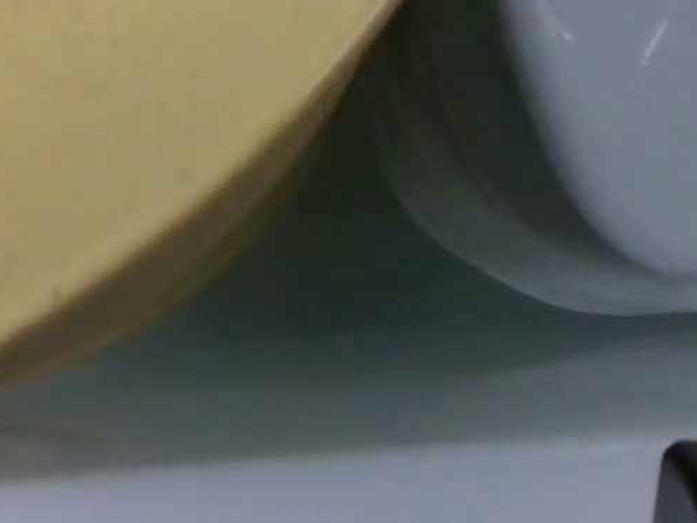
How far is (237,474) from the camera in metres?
0.189

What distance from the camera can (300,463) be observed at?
0.626 feet

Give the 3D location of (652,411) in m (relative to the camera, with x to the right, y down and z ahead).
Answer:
(0.046, 0.023, 0.197)

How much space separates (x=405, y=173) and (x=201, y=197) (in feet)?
0.377

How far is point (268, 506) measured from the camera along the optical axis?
186mm

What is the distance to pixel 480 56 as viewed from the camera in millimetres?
227

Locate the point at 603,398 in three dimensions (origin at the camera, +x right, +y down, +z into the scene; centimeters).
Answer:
(4.0, 2.2, 20.3)

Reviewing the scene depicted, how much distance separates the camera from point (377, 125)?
0.793 ft

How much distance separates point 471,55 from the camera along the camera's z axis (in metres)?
0.227

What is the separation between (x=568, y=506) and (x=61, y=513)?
0.074 meters

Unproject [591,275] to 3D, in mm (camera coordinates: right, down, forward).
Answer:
(43, 2, 228)

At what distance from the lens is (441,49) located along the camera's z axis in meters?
0.228

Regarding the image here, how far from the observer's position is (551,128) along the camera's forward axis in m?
0.227

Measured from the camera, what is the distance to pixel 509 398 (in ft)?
0.677

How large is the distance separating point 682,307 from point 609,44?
5.3cm

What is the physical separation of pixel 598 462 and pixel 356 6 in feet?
0.293
